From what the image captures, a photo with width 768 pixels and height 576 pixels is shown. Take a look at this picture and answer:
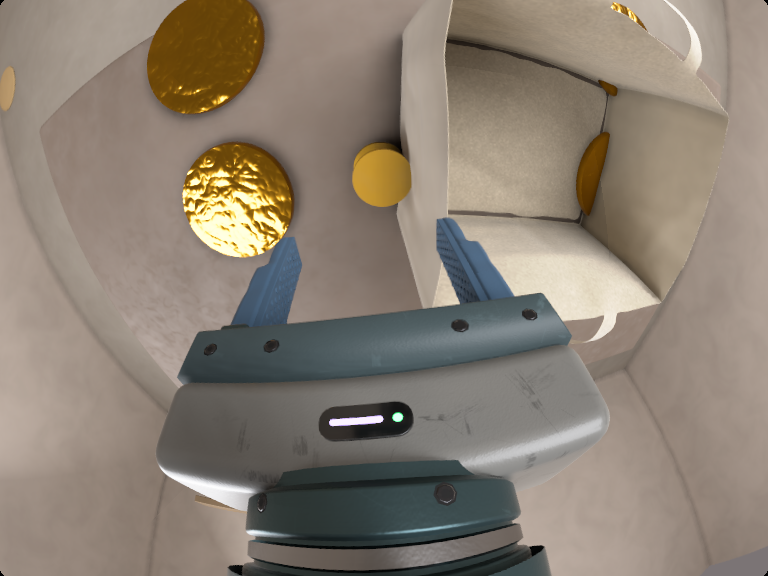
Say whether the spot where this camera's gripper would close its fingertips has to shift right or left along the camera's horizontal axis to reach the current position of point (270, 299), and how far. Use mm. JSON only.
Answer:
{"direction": "left", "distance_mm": 37}

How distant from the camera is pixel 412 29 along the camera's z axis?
198 millimetres

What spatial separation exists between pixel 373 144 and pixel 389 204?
0.085 meters

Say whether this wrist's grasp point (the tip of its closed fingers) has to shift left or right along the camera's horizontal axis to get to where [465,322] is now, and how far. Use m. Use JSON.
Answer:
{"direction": "right", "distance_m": 0.031}

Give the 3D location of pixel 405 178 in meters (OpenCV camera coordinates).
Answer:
(0.025, -0.126, 0.314)

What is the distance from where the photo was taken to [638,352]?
2.236m

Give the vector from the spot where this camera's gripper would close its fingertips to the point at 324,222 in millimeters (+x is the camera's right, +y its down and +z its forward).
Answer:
(-77, -69, 245)

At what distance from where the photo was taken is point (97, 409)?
1380 millimetres

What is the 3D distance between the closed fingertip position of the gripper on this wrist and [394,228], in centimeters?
26.8

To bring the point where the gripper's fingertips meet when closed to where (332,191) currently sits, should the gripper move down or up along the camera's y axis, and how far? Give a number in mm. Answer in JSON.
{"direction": "up", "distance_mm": 107}

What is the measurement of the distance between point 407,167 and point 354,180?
62 millimetres

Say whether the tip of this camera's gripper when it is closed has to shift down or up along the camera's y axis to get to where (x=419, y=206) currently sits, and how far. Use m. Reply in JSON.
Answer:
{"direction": "up", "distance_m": 0.053}

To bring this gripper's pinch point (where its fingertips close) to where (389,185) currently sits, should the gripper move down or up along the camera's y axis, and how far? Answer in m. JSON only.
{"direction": "up", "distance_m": 0.092}

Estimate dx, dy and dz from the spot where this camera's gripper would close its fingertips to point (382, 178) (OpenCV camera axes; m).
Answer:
(0.008, -0.099, 0.151)

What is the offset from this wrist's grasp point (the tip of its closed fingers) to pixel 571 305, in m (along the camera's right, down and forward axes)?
(0.217, 0.046, 0.109)

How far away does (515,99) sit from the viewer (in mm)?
305

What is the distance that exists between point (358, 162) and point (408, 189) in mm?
67

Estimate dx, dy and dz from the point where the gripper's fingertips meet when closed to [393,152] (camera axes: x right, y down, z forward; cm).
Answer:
(2.0, -12.4, 13.3)

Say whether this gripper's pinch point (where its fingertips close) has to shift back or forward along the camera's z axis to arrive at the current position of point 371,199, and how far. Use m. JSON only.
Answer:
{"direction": "forward", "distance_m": 0.166}

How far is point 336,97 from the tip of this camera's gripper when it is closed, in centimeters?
25.7
